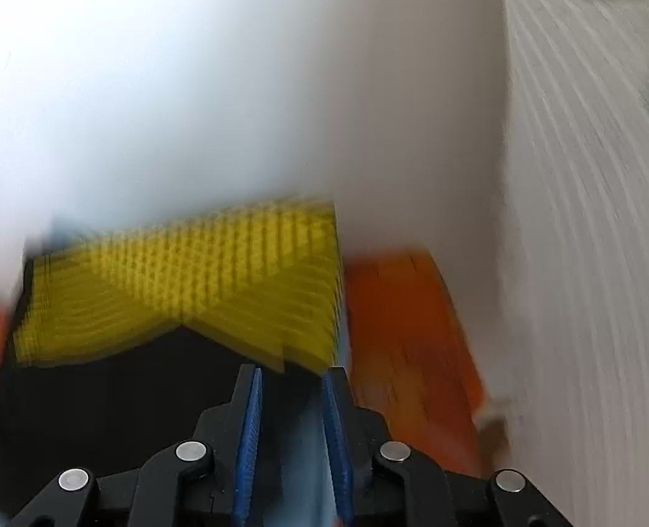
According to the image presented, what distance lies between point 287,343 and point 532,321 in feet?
0.418

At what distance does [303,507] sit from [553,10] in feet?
0.713

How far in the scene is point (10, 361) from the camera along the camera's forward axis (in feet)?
0.699

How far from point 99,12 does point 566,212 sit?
25.9cm

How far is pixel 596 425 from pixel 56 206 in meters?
0.372

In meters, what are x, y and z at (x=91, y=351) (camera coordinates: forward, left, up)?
(0.211, 0.149, -0.056)

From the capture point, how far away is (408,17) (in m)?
0.183

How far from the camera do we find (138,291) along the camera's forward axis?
0.240m

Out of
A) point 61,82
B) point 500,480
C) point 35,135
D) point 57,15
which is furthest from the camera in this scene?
point 35,135

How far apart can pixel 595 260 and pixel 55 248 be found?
353 mm

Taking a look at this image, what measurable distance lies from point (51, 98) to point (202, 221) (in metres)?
0.147

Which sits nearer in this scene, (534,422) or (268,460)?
(534,422)

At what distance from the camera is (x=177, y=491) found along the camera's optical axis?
0.192 feet

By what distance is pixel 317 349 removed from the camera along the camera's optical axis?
0.203 m

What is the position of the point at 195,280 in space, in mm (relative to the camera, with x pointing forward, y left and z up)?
(240, 83, -11)

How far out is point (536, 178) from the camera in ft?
0.422

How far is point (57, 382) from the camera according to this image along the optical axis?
0.646 ft

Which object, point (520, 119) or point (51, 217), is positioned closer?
point (520, 119)

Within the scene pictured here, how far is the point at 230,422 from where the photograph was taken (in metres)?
0.084

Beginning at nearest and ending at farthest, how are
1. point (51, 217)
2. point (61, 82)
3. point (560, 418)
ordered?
point (560, 418), point (61, 82), point (51, 217)

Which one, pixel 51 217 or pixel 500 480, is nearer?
pixel 500 480

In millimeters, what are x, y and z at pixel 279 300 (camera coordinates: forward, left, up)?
(225, 26, -22)

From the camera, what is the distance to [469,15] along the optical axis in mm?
178
